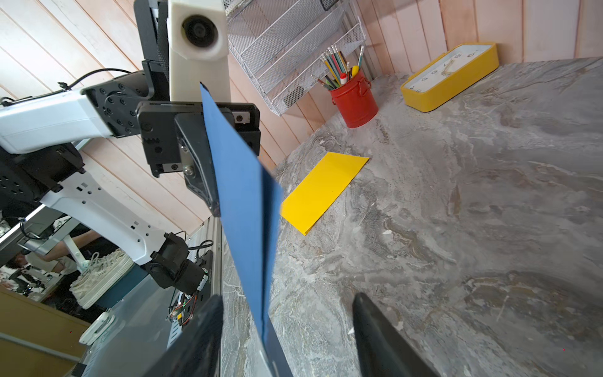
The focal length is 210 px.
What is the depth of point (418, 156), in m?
0.375
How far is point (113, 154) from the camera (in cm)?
66.4
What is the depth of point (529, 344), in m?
0.173
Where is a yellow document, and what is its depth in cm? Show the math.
Position in the image: (312, 197)
Edge pixels: (290, 223), (347, 155)
Apparent span = √((347 - 290)² + (223 - 155)²) = 89 px
Actual span ≈ 20.6 cm
Distance = focal length × actual span / apparent span = 210 × 20.6 / 89 = 48.6 cm
